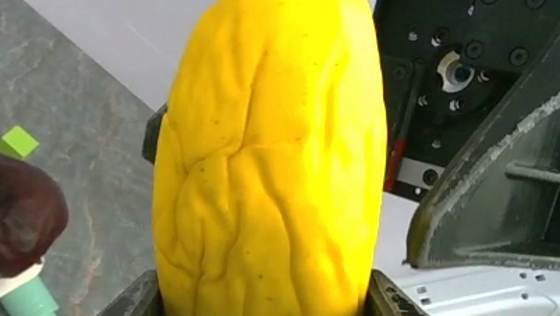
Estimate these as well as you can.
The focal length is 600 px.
Operator: For my depth test, please say which of pixel (374, 39) and pixel (518, 7) is the farther object.
Robot: pixel (518, 7)
Operator: How far apart are pixel (374, 39) and pixel (18, 64) in real space, point to point in centimetres?
Robot: 56.6 cm
Operator: If I'm looking through this camera, how far away is pixel (202, 312) in centimetres?
Robot: 11.3 cm
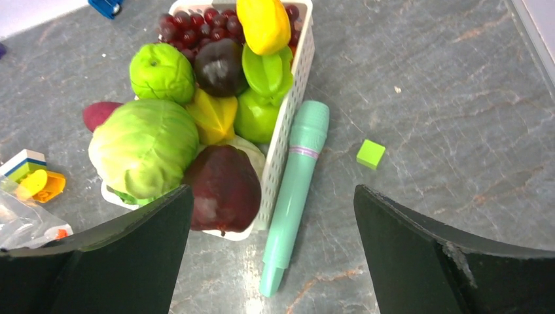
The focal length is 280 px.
Operator: For my depth test, please say which of pixel (61, 171) and pixel (546, 88) is the farther object.
Robot: pixel (61, 171)
Operator: How far apart are pixel (39, 212) and pixel (459, 206) in real space, point to point in centimetres?
Robot: 53.5 cm
Operator: If I'm looking through this camera, how far away is pixel (39, 212) in centimetres?
Robot: 38.8 cm
